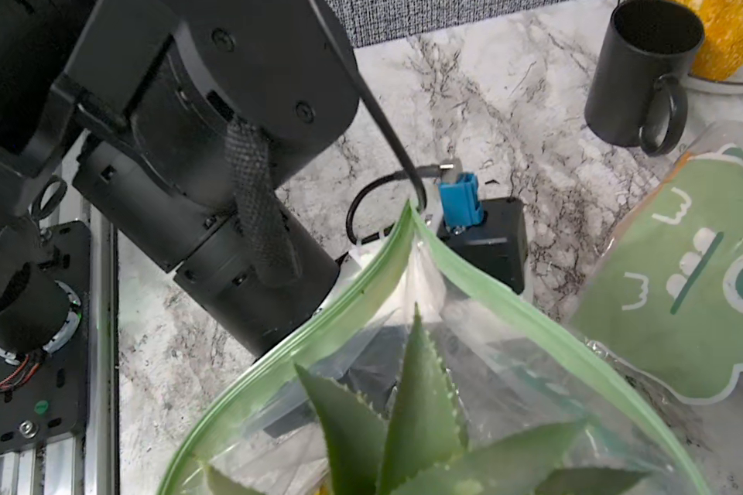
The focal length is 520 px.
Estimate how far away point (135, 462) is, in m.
0.39
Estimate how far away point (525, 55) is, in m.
0.60
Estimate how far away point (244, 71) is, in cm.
15.8
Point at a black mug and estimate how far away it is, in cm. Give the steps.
Pixel: (653, 38)
Edges: (598, 60), (681, 84)
Size in the image = √((681 − 598)² + (84 − 60)²) = 86 px
Real size ≈ 7.7 cm
Depth = focal length × real size / size in the image = 520 × 7.7 / 86 = 46.6 cm
